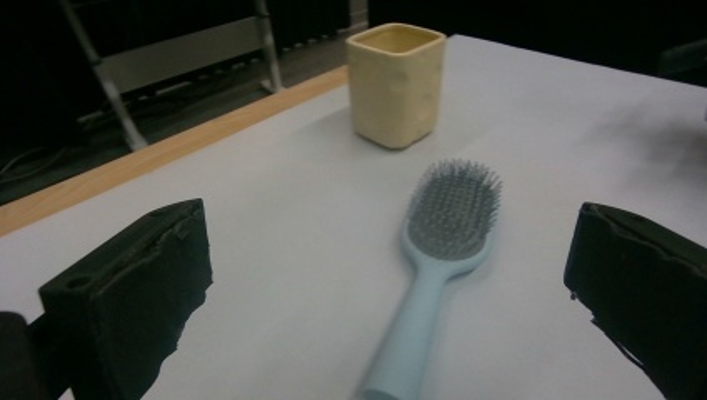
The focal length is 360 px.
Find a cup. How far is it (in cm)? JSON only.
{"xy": [396, 80], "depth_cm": 35.2}
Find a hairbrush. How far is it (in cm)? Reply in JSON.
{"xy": [437, 250], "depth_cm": 27.2}
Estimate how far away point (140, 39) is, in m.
1.65
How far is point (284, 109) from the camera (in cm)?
55.3
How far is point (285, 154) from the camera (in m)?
0.42
